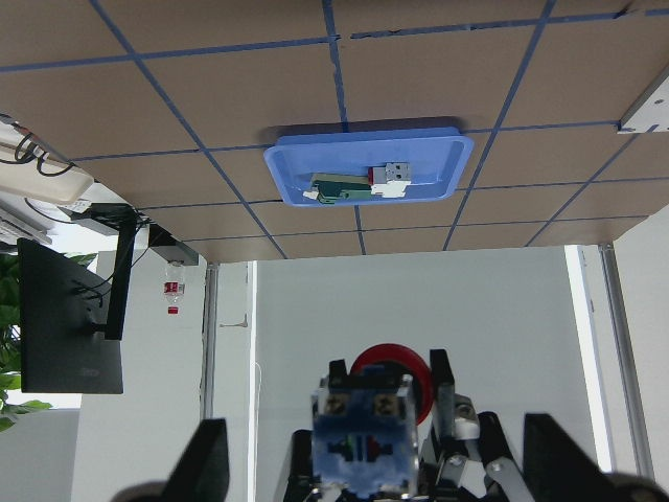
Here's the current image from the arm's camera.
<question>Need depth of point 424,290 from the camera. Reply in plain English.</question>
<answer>Point 424,290 sits about 2.45 m away.</answer>
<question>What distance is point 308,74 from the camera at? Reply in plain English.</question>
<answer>Around 0.62 m.</answer>
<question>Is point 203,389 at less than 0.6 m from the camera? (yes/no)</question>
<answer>No.</answer>
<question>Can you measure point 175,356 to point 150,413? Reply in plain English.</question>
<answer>Somewhere around 0.30 m.</answer>
